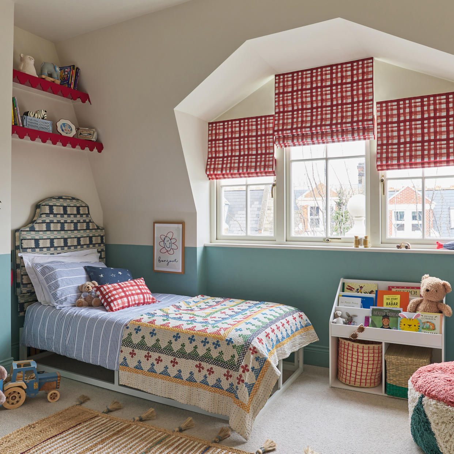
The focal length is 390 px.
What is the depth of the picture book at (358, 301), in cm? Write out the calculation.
Opposite edges: (338, 298), (374, 301)
Real size ~ 26.7 cm
Apparent size = sqrt((374 - 338)**2 + (301 - 298)**2) = 36 px
Depth = focal length * real size / apparent size = 390 * 26.7 / 36 = 289.2 cm
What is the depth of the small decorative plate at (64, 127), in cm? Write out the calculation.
Opposite edges: (56, 128), (75, 128)
Real size ~ 16.6 cm
Apparent size = 75 - 56 = 19 px
Depth = focal length * real size / apparent size = 390 * 16.6 / 19 = 340.7 cm
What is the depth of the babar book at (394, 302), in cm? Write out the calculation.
Opposite edges: (377, 299), (409, 301)
Real size ~ 22.7 cm
Apparent size = sqrt((409 - 377)**2 + (301 - 299)**2) = 32 px
Depth = focal length * real size / apparent size = 390 * 22.7 / 32 = 276.7 cm
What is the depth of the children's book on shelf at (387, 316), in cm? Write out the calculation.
Opposite edges: (369, 318), (398, 318)
Real size ~ 19.6 cm
Apparent size = 398 - 369 = 29 px
Depth = focal length * real size / apparent size = 390 * 19.6 / 29 = 263.6 cm
